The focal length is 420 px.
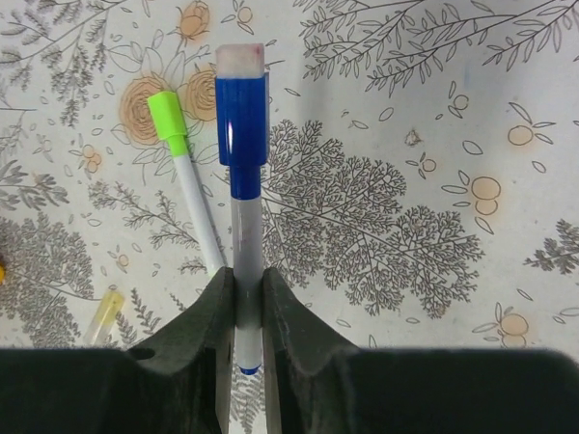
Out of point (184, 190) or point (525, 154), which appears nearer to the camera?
point (525, 154)

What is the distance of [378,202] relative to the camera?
0.199 m

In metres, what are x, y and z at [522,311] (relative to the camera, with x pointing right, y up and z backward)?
(0.098, -0.040, -0.185)

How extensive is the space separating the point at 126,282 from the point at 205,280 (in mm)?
58

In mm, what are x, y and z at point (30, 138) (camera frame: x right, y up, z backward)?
(-176, 54, -268)

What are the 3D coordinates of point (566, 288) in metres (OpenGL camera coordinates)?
(0.112, -0.029, -0.178)

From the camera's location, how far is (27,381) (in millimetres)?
30

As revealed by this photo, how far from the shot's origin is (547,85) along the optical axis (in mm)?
172

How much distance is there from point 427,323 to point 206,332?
0.141 meters

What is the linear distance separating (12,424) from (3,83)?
1.046 feet

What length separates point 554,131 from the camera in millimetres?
173

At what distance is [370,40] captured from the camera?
19.1 cm

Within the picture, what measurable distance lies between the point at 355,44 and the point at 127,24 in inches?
5.19

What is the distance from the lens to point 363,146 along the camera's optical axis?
198 mm

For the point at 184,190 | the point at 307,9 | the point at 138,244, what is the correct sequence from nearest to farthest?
the point at 307,9
the point at 184,190
the point at 138,244

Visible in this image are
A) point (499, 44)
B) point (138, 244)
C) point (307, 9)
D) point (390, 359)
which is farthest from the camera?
point (138, 244)

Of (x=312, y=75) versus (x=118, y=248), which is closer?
(x=312, y=75)

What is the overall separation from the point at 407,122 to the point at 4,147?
26.9cm

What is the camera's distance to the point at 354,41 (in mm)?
193

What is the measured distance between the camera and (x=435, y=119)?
0.186 m

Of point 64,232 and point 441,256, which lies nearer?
point 441,256

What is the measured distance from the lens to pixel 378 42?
0.190 meters
